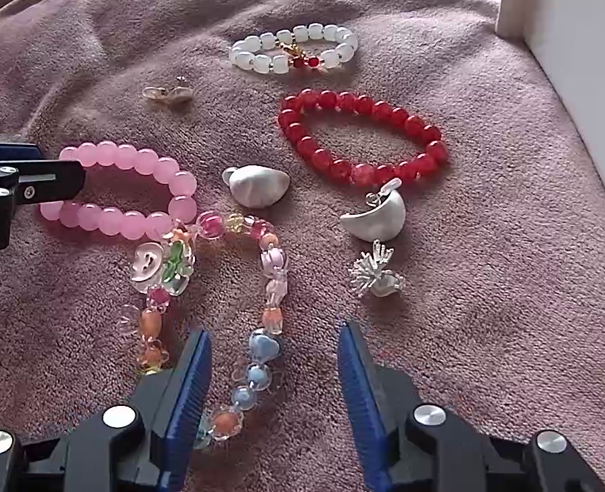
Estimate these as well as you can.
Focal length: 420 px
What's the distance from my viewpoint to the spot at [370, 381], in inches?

~3.5 inches.

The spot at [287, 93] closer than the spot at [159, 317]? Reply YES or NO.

NO.

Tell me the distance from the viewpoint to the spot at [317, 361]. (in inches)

~5.1 inches.

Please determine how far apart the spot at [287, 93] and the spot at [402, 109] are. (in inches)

~2.3 inches.

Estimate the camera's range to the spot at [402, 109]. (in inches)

~7.4 inches.

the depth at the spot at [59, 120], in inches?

~7.7 inches.

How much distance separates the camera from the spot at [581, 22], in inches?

~5.8 inches.

